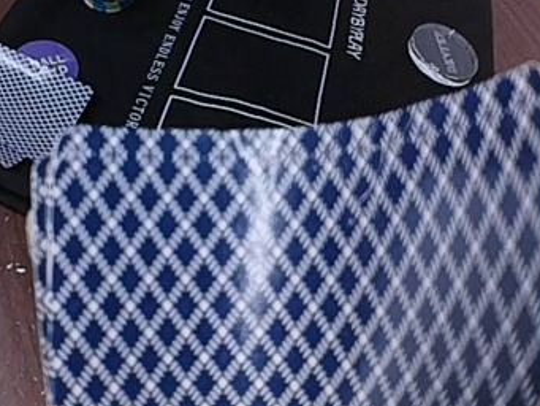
- How far away does the spot at (461, 0) sit from the point where this was shot (inches)? Just the number.
= 17.6
- Can you tell me whether the spot at (117, 262) or the spot at (178, 113) is closer to the camera?
= spot at (117, 262)
- camera to the spot at (439, 67) distance pls
Report lengths in inches. Just the number.
= 15.6
- Which is nearer to the camera, would you say: the spot at (471, 27) or the spot at (113, 100)?
= spot at (113, 100)
